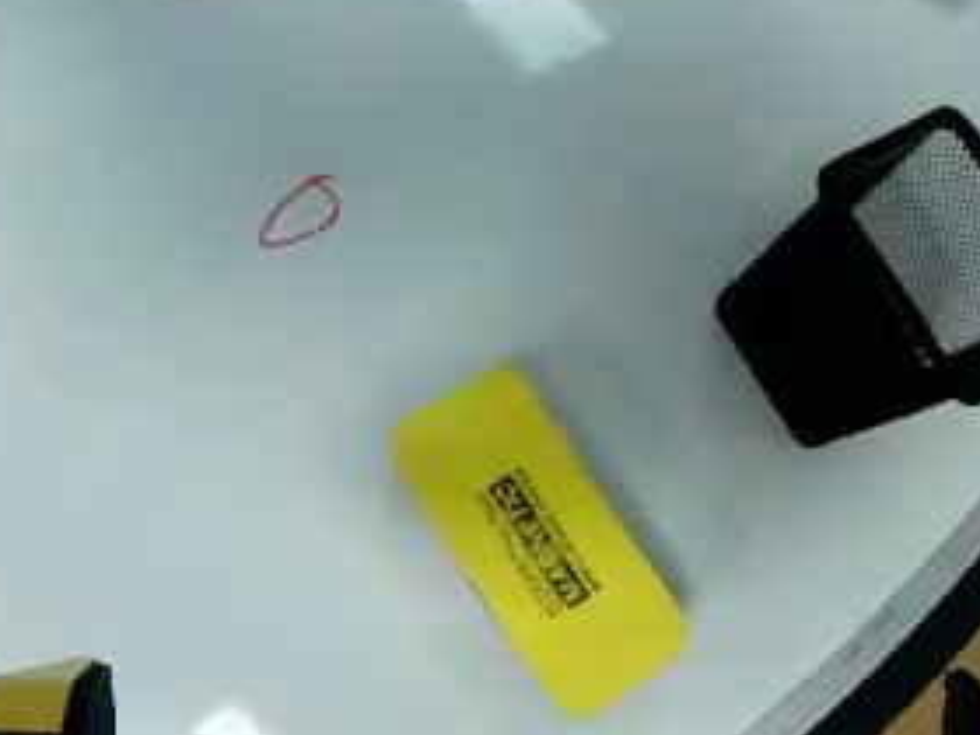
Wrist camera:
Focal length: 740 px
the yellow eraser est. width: 48 mm.
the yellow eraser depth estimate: 223 mm.
